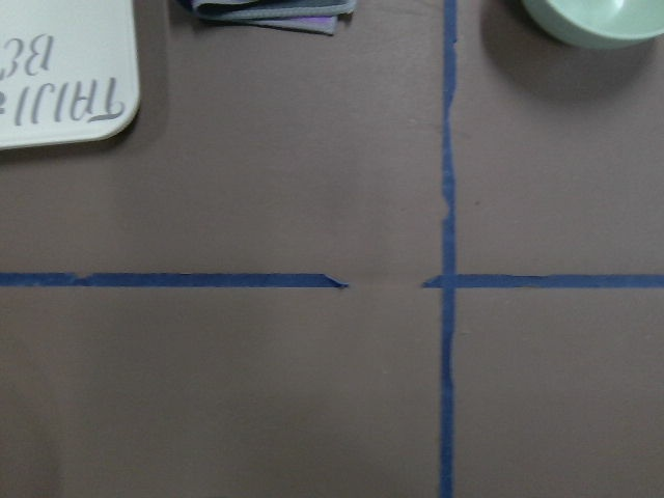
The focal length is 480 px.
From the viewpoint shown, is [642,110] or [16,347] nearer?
[16,347]

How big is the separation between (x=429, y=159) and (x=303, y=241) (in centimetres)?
11.0

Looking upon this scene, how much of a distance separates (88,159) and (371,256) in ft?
0.711

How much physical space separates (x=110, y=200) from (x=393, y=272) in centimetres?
21.1

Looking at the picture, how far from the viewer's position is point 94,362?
339mm

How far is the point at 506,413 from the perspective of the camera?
0.345 metres

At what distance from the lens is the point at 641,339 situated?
1.151ft

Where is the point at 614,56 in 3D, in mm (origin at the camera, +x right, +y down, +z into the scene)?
(213, -145, 362)

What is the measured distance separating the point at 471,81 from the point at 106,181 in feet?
0.911

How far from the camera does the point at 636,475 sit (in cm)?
34.5

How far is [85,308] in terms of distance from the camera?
341mm

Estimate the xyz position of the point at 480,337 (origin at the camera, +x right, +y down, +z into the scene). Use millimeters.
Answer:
(107, 65, 347)

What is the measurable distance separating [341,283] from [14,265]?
0.768ft

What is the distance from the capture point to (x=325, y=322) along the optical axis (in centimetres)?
34.5

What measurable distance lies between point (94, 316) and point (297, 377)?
15.0 cm

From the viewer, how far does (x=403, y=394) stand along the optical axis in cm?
34.4

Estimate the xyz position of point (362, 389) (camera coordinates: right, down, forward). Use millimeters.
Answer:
(21, 102, 343)

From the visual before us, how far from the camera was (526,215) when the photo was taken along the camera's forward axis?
35.3 cm

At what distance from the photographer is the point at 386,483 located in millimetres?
340
